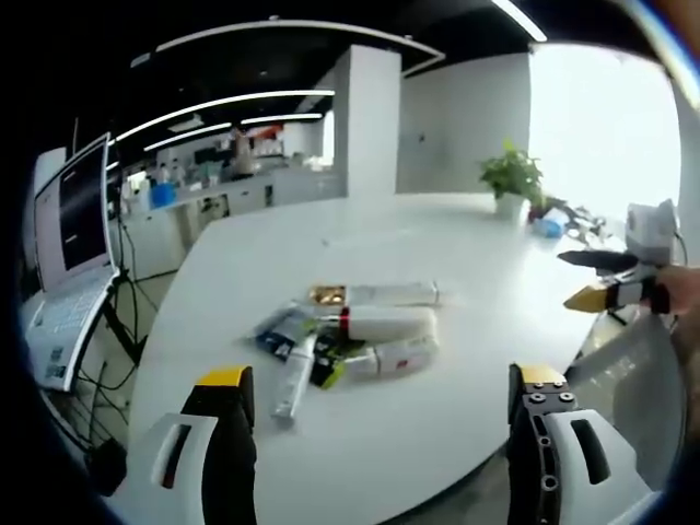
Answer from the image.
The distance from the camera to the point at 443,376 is 26.0 cm.
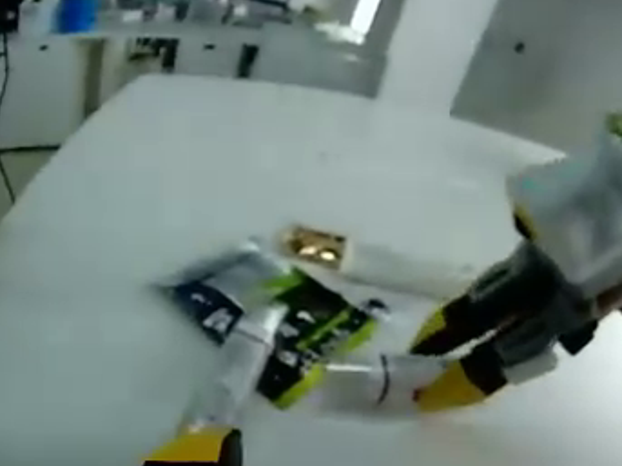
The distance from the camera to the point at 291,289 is 33.1 cm.
